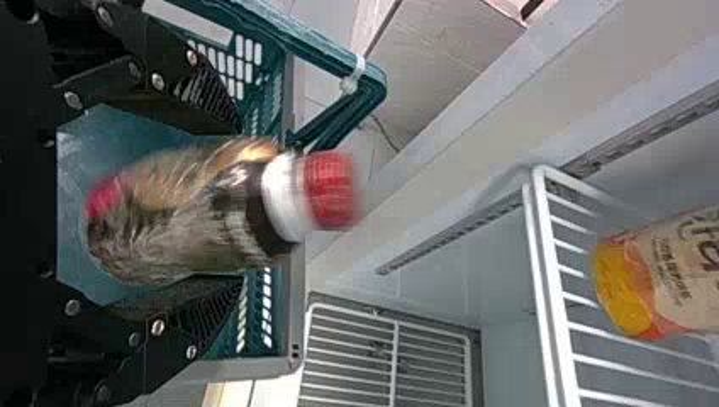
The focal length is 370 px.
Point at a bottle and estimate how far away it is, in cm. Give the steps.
Location: (657, 260)
Opposite edges: (654, 224), (671, 334)
Apparent size = √((671 - 654)² + (334 - 224)²) = 111 px
Actual size ≈ 5.9 cm
Distance from the camera = focal length × actual size / apparent size = 370 × 5.9 / 111 = 19.7 cm
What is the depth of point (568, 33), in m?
0.190
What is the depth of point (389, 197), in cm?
33.0
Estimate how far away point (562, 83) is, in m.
0.205
